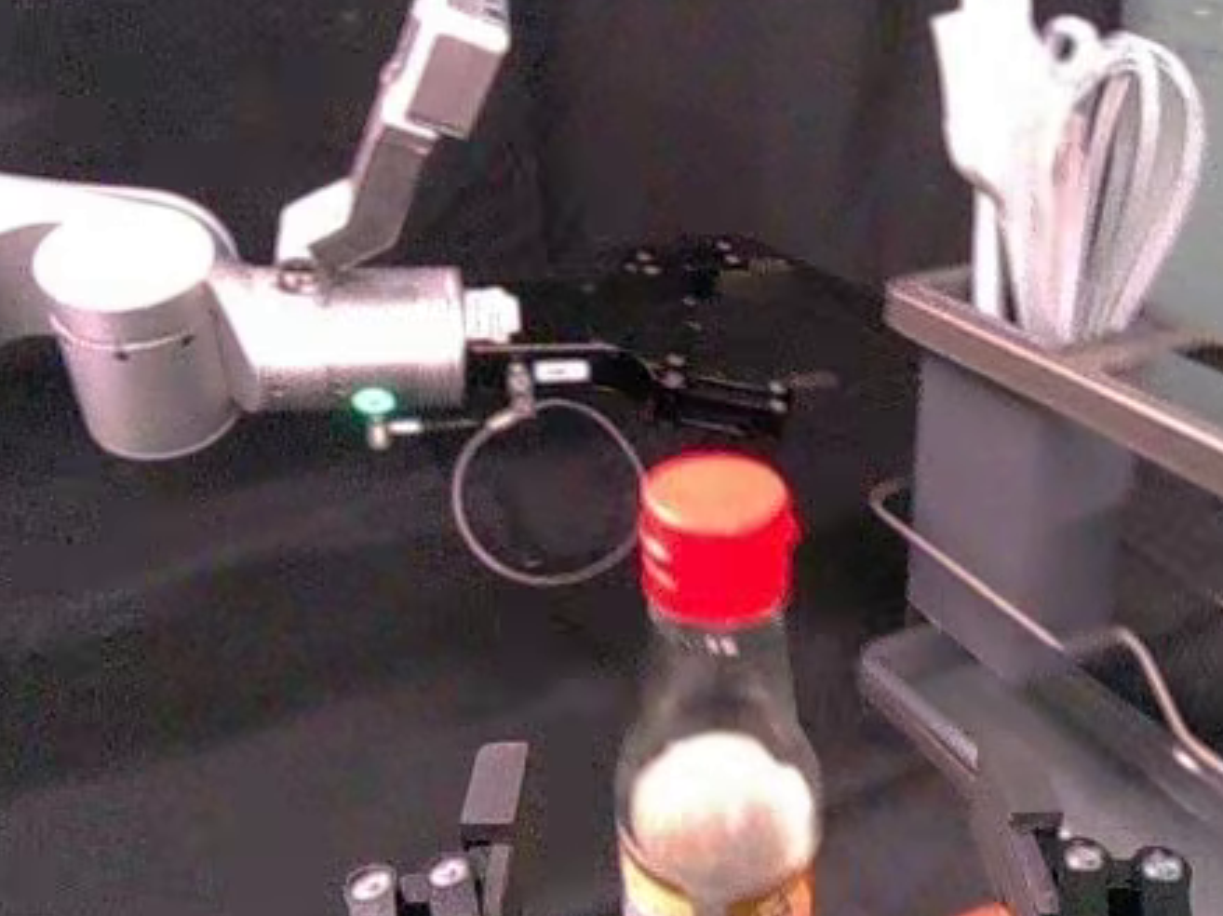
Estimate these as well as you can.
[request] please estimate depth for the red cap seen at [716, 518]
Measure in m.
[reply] 0.211 m.
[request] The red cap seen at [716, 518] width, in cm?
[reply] 3.1 cm.
